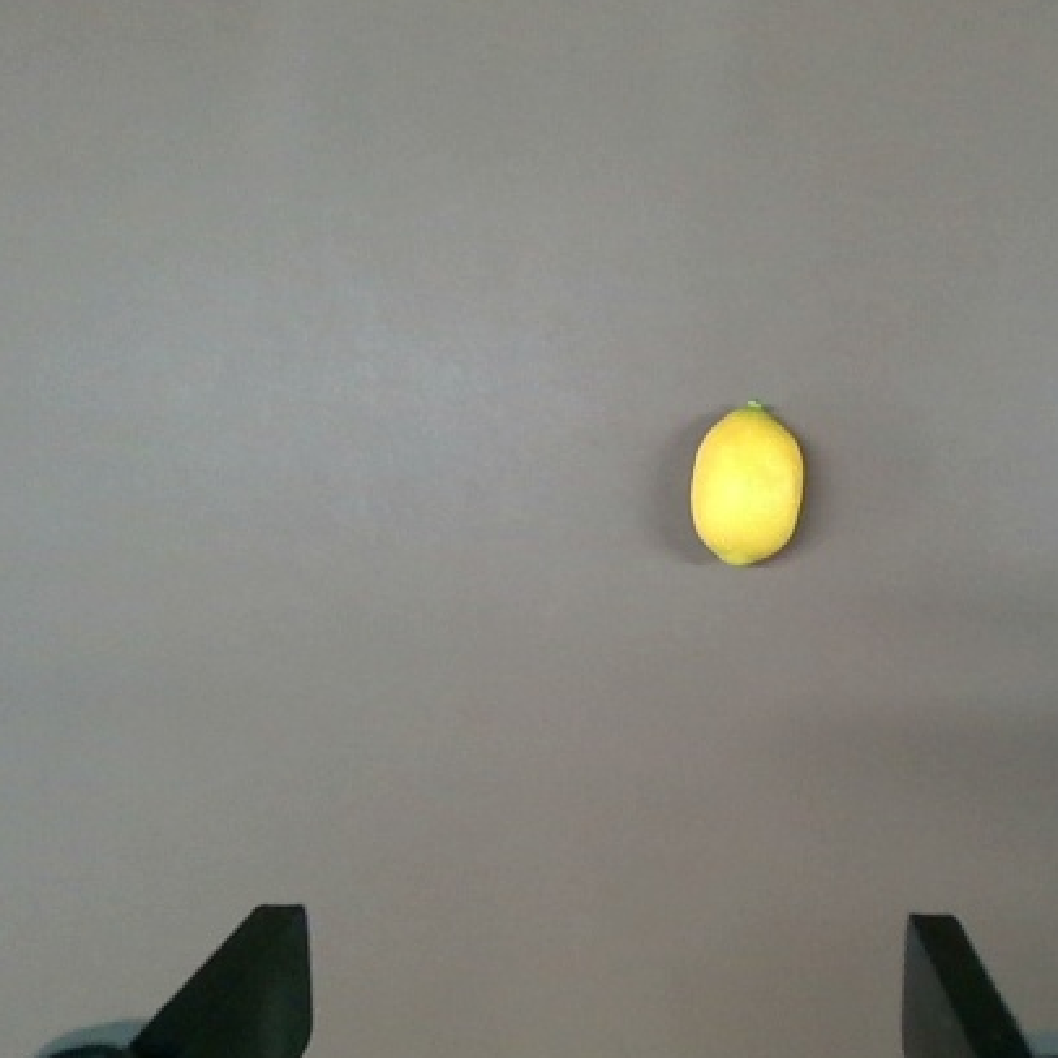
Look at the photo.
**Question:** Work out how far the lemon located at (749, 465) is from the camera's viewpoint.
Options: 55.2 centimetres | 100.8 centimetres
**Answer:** 55.2 centimetres

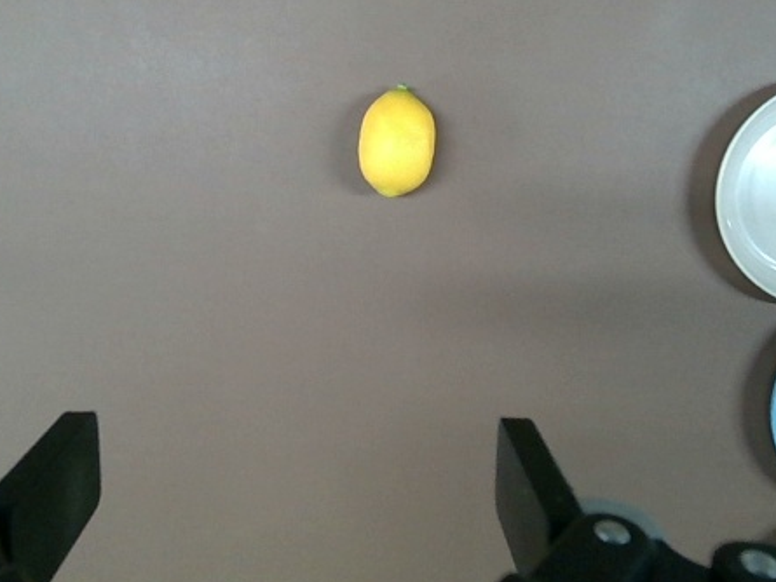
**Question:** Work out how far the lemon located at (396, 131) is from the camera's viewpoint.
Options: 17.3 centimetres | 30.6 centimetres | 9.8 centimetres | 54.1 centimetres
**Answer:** 54.1 centimetres

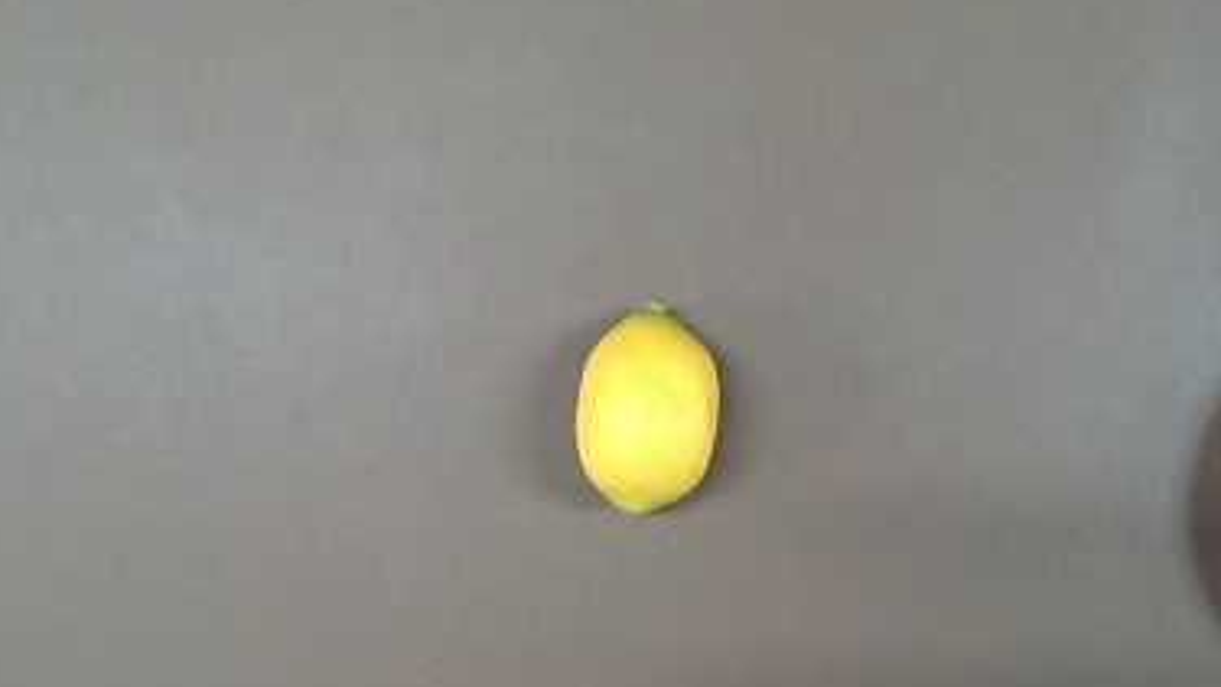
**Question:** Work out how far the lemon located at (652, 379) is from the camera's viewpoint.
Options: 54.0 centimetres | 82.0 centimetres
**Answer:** 54.0 centimetres

